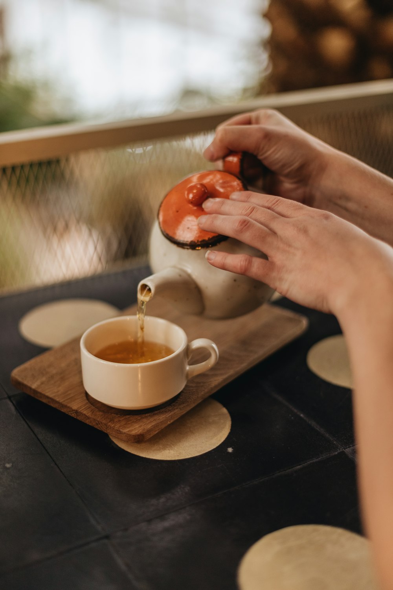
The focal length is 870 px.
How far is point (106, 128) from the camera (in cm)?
94.1
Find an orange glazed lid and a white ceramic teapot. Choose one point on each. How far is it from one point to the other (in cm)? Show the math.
Orange glazed lid: pixel (192, 209), depth ≈ 71.2 cm
White ceramic teapot: pixel (192, 247), depth ≈ 70.7 cm
Gap across the image ≈ 3.2 cm
Depth gap = 71.2 - 70.7 = 0.5 cm
Straight-line distance = √(gap across the image² + depth gap²) = √(3.2² + 0.5²) = 3.2 cm
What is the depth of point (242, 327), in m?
0.85
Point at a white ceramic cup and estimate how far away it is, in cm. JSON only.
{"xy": [140, 375], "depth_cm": 68.0}
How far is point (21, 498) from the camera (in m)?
0.64
